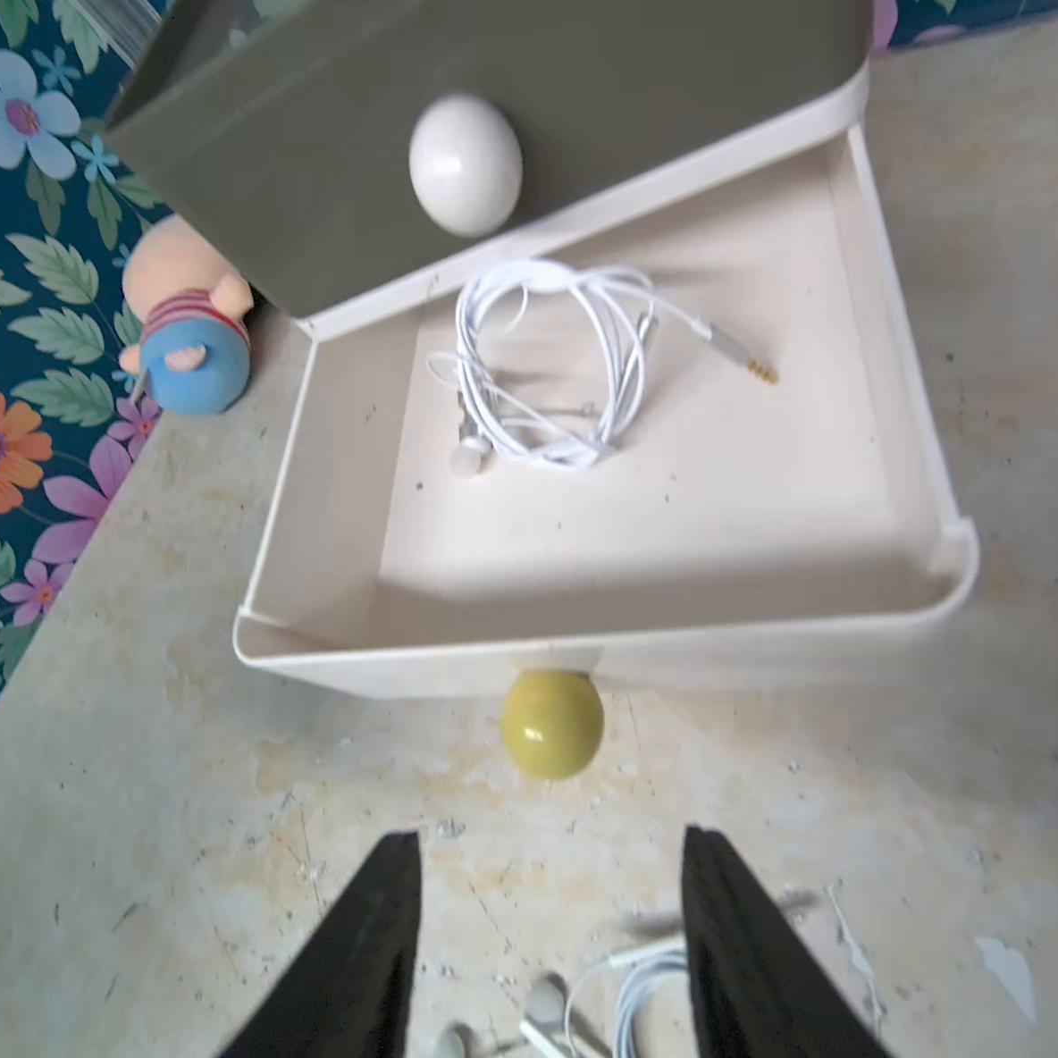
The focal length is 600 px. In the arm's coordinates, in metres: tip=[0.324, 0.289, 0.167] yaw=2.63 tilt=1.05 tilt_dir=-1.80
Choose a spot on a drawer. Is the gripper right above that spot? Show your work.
Drawer: at (738, 483)
Where the gripper would land: (728, 882)
Error right in the image ≈ 0.035 m
Error up in the image ≈ 0.100 m
Image right, in the arm's axes = (cos(yaw), sin(yaw)) = (cos(2.63), sin(2.63)) = (-0.872, 0.490)
Image up, in the arm's axes = (-sin(yaw), cos(yaw)) = (-0.490, -0.872)
Move = error right · image right + error up · image up = 0.035 · (-0.872, 0.490) + 0.100 · (-0.490, -0.872) = (-0.080, -0.070) m
Target = tip + move = (0.324, 0.289) + (-0.080, -0.070) = (0.244, 0.219) m
Length of the move = √((-0.080)² + (-0.070)²) = 0.106 m
Lined up (within 0.02 m)? 0.106 ≥ 0.02, so no
